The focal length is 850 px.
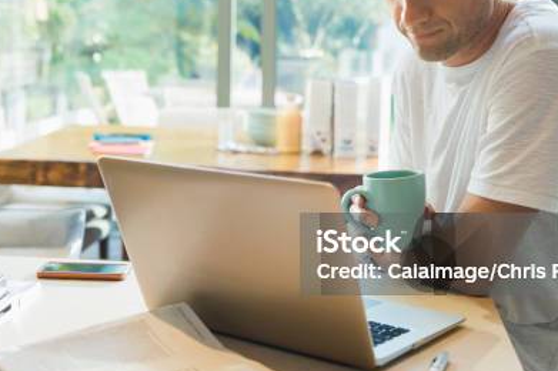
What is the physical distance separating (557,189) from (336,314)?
0.53m

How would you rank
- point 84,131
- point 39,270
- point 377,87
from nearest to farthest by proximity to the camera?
point 39,270, point 377,87, point 84,131

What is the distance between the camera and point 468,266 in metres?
1.22

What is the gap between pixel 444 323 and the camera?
99 centimetres

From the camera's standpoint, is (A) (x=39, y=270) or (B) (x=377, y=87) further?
(B) (x=377, y=87)

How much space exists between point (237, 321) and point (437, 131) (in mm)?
680

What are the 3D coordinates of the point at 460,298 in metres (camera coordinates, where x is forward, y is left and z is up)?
(1.13, -0.24, -0.15)

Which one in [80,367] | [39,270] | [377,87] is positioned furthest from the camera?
[377,87]

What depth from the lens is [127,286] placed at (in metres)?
1.15

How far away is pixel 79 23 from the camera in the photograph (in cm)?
535

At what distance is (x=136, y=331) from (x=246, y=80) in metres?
4.41

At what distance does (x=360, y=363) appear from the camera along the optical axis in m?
0.86

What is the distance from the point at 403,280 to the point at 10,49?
4.82 metres

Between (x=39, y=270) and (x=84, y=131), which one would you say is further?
(x=84, y=131)

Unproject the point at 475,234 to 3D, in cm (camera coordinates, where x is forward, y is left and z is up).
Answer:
(125, -28, -7)

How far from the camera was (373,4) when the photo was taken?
510 cm

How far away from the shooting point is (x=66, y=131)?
3309 mm

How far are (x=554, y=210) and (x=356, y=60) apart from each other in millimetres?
4048

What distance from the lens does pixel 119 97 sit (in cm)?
510

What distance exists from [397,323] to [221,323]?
0.66 feet

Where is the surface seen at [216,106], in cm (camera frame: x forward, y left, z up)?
(527, 39, 49)

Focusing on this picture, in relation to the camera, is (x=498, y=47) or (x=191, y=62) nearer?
(x=498, y=47)

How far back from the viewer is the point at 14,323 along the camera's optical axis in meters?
0.99
